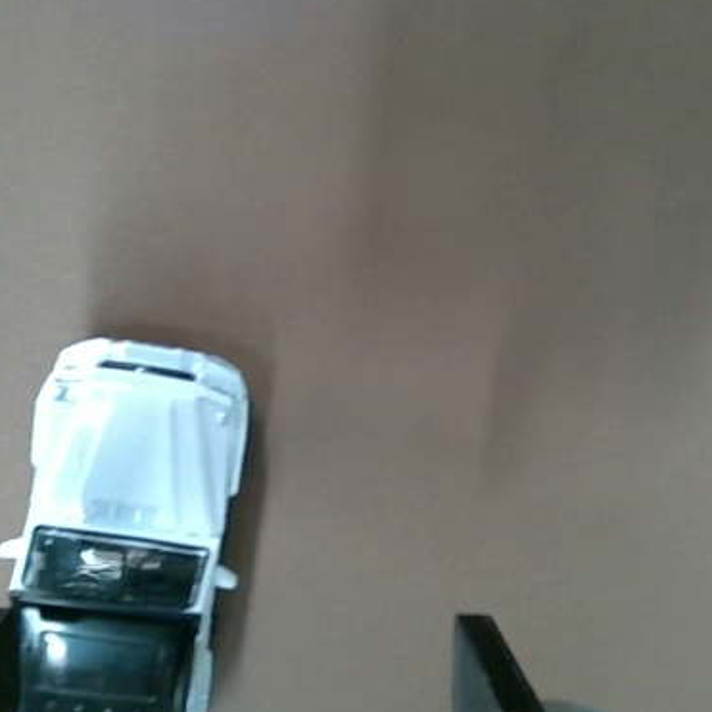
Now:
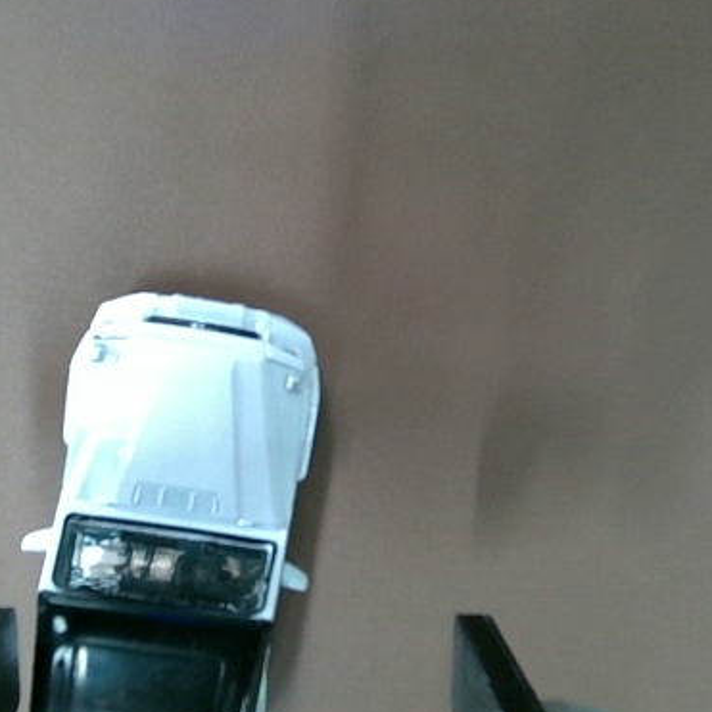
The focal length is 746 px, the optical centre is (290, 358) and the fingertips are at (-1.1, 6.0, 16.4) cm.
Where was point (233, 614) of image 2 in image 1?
[170, 608]
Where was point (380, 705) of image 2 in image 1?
[315, 683]
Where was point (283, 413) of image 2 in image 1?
[213, 442]
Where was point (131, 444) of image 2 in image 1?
[87, 468]
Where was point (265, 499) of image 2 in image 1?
[200, 513]
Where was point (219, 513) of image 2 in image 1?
[161, 525]
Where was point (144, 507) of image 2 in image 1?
[99, 520]
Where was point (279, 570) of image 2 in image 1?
[210, 572]
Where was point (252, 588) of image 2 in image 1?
[186, 586]
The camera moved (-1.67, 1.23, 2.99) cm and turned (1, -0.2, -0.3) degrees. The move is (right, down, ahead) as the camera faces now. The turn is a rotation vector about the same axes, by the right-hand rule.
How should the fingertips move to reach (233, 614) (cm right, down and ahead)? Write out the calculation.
Same point in image 1: (170, 608)
Lens distortion: small
Without the rotation = (170, 608) rotated by (-1, 0.2, 0.3) degrees = (171, 622)
Disparity in x = 171 - 233 = -62 px
Pixels from centre = 171 - 290 = -119 px
Depth = (focal length * move right - pixels from centre * move ahead) / disparity = (746 * (-1.67) - (-119) * 2.99) / (-62) = (-1245.82 - (-355.81)) / (-62) = -890.01 / (-62) = 14.4 cm
Right of the camera = (x - centre x) * depth / focal length = (233 - 290) * 14.4 / 746 = -1.1 cm
Down from the camera = (y - centre y) * depth / focal length = (614 - 358) * 14.4 / 746 = 4.9 cm
Offset = (right, down, depth) - fingertips = (-1.1, 4.9, 14.4) - (-1.1, 6.0, 16.4) = (0.0, -1.1, -2.0) cm
Is that point where the fingertips would close? maybe
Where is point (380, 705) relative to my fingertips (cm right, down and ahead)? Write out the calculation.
Same point in image 1: (315, 683)
Lens distortion: small
Without the rotation = (315, 683) rotated by (-1, 0.2, 0.3) degrees = (316, 699)
Disparity in x = 316 - 380 = -64 px
Pixels from centre = 316 - 290 = 26 px
Depth = (focal length * move right - pixels from centre * move ahead) / disparity = (746 * (-1.67) - 26 * 2.99) / (-64) = (-1245.82 - 77.74) / (-64) = -1323.56 / (-64) = 20.7 cm
Right of the camera = (x - centre x) * depth / focal length = (380 - 290) * 20.7 / 746 = 2.5 cm
Down from the camera = (y - centre y) * depth / focal length = (705 - 358) * 20.7 / 746 = 9.6 cm
Offset = (right, down, depth) - fingertips = (2.5, 9.6, 20.7) - (-1.1, 6.0, 16.4) = (3.6, 3.6, 4.3) cm
Is that point where the fingertips would close? no
